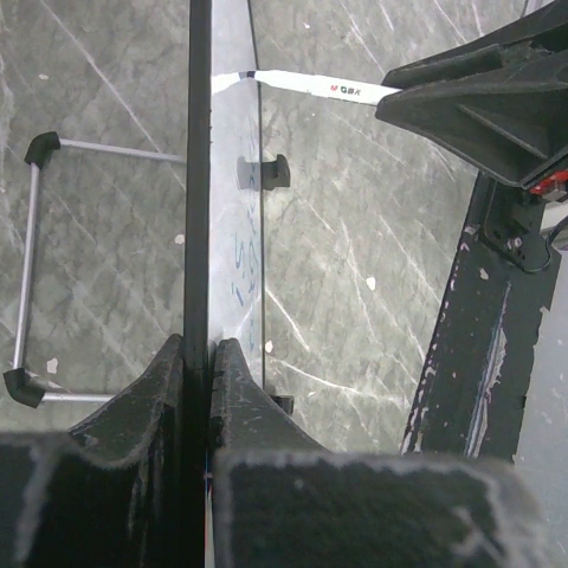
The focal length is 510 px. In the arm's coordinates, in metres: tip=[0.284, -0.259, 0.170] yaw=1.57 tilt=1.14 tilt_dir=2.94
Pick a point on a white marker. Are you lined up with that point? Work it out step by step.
White marker: pixel (329, 88)
Where the gripper would land if it went straight down: (96, 370)
Gap right in the picture ~ 0.080 m
Gap up in the picture ~ 0.134 m
Picture right, in the arm's axes = (cos(yaw), sin(yaw)) = (cos(1.57), sin(1.57)) = (0.001, 1.000)
Picture up, in the arm's axes = (-sin(yaw), cos(yaw)) = (-1.000, 0.001)
Move = gap right * picture right + gap up * picture up = 0.080 * (0.001, 1.000) + 0.134 * (-1.000, 0.001) = (-0.134, 0.080) m
Target = tip + move = (0.284, -0.259) + (-0.134, 0.080) = (0.150, -0.179) m
Length of the move = sqrt((-0.134)**2 + 0.080**2) = 0.156 m
Lined up (within 0.02 m)? 0.156 >= 0.02, so no
